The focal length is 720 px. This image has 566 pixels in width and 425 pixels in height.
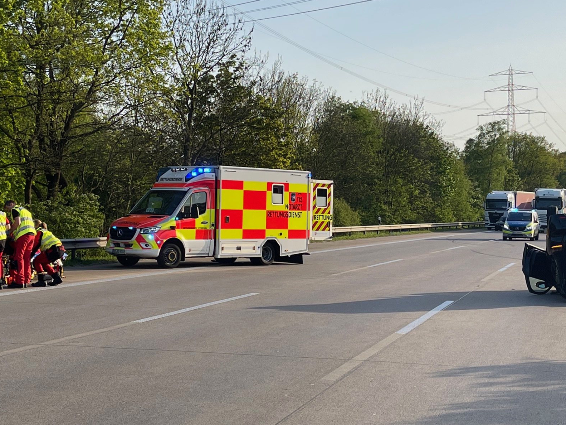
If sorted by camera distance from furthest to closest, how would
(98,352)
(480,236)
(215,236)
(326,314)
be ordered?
(480,236), (215,236), (326,314), (98,352)

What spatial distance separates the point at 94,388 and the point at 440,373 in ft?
10.9

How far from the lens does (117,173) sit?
3141 cm

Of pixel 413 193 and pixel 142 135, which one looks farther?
pixel 413 193

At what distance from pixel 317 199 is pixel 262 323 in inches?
801

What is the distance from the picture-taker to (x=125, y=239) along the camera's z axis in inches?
750

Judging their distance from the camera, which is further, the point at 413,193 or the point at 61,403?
the point at 413,193

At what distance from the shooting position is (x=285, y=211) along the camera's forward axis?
846 inches

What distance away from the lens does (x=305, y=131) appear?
50467 mm

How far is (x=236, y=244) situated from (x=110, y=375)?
13499 mm

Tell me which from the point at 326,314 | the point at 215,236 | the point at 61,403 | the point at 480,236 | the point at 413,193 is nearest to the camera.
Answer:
the point at 61,403

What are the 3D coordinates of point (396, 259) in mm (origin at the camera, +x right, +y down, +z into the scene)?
(3722, 1528, 23658)

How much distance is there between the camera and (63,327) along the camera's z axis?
9.60 m

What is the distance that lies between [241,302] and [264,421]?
6.92 meters

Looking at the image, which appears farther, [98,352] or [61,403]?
[98,352]

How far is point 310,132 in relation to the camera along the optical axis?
50745mm

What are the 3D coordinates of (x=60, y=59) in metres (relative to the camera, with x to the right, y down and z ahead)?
(-7.30, -5.01, 23.74)

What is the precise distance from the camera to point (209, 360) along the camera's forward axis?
7.69 metres

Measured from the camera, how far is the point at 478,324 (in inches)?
411

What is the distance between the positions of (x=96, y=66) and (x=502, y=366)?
804 inches

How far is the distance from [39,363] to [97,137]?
2420 cm

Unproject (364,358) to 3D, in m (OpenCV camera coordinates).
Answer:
(0.88, 1.58, 7.86)

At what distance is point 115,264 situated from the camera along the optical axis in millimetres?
20557
